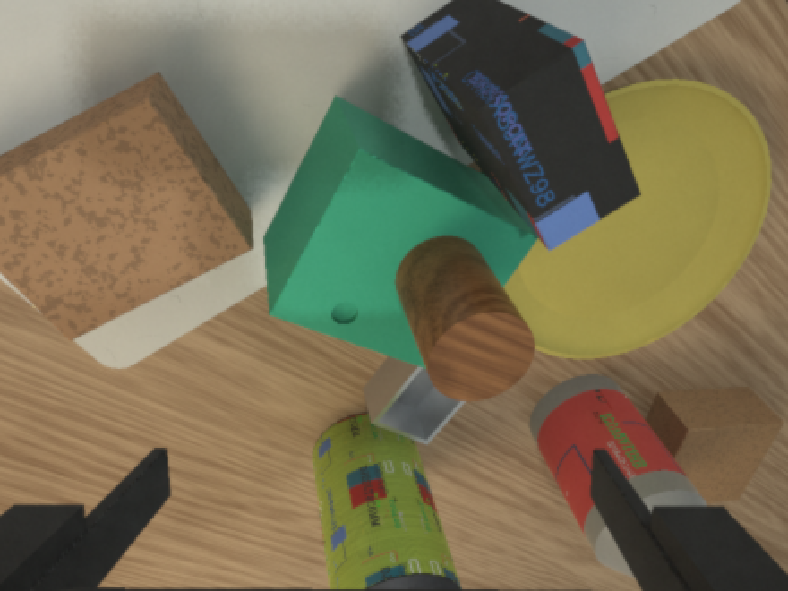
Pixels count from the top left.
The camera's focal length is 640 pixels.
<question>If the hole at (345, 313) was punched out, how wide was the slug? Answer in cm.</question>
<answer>About 1.1 centimeters</answer>
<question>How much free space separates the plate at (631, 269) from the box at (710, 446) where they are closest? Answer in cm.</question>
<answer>About 6.4 centimeters</answer>
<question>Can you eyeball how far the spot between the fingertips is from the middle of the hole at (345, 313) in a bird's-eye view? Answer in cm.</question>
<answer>About 2.4 centimeters</answer>
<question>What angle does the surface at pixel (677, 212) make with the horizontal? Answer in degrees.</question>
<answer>About 0 degrees</answer>
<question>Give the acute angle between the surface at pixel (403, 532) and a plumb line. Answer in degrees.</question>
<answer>About 0 degrees</answer>
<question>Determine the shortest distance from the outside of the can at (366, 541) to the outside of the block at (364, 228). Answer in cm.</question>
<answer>About 8.3 centimeters</answer>
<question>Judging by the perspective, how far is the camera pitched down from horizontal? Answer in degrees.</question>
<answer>About 56 degrees</answer>
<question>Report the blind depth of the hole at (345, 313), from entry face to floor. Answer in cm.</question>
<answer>About 0.3 centimeters</answer>
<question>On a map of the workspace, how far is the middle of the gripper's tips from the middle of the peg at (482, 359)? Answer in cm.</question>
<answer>About 4.7 centimeters</answer>
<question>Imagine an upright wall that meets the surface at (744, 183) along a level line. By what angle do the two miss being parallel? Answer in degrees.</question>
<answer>About 63 degrees</answer>
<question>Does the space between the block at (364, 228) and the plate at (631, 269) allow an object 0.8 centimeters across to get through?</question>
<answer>No</answer>
